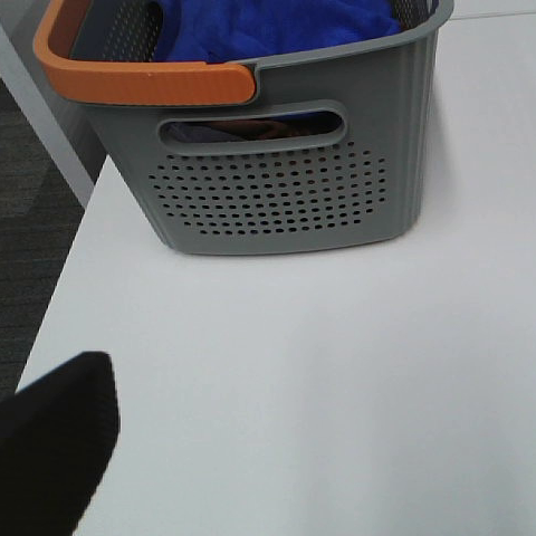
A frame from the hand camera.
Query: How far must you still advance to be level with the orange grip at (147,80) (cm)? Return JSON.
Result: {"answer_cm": 23.0}
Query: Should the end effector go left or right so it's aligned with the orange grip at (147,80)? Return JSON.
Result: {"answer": "left"}
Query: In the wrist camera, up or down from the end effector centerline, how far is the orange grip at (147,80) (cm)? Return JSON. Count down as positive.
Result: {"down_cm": -4.7}
